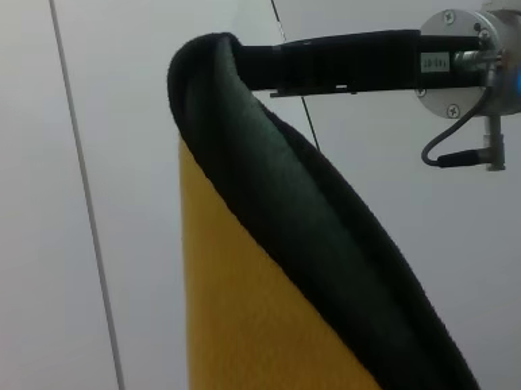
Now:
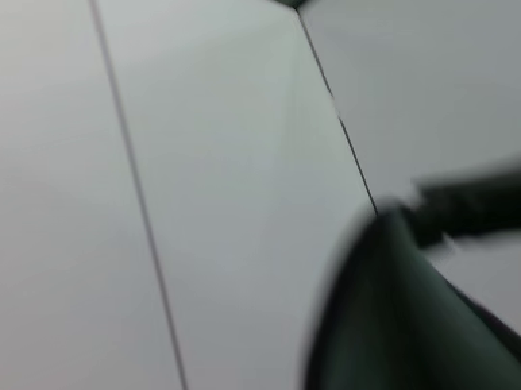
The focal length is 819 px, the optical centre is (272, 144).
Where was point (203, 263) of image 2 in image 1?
[135, 183]
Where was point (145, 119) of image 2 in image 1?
[83, 30]
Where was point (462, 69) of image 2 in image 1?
[414, 6]
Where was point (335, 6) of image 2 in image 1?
out of view
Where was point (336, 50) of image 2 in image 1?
out of view
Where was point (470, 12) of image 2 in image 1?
out of view
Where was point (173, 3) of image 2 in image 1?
out of view
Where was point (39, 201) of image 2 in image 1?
out of view
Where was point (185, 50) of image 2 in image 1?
out of view
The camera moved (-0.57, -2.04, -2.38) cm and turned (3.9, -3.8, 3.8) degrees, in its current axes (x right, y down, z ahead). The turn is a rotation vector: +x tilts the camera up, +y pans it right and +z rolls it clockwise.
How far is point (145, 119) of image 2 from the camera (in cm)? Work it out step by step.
In image 1: (83, 30)
Lens distortion: small
Corrected for the turn = (83, 30) rotated by (-3.9, 3.8, -3.8) degrees = (135, 98)
Shift in y = 98 − 119 = -21 px
Pixels from centre = 98 − 144 = -46 px
Depth = (focal length × move down − pixels from centre × move ahead) ÷ shift = (819 × (-2.04) − (-46) × (-2.38)) ÷ (-21) = (-1670.76 − 109.48) ÷ (-21) = -1780.24 ÷ (-21) = 84.8 cm
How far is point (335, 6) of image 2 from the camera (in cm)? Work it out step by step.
In image 1: out of view, so can't triangulate
Estimated depth ≈ 119.7 cm
